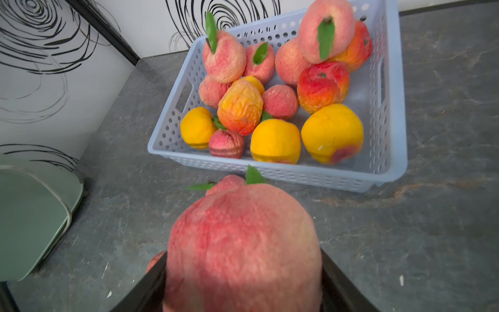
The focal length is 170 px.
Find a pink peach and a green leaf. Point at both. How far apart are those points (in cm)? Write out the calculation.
Pink peach: at (279, 96), depth: about 25.7 cm
Green leaf: at (326, 26), depth: about 20.3 cm
Difference across the image: about 7.4 cm
Depth difference = 25.7 - 20.3 = 5.4 cm
Total distance = sqrt(difference across the image^2 + depth difference^2) = sqrt(7.4^2 + 5.4^2) = 9.2 cm
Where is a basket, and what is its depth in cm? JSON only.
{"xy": [375, 99], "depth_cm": 22.6}
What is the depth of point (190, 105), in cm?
36.5
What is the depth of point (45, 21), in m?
0.494
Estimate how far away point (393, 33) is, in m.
0.202
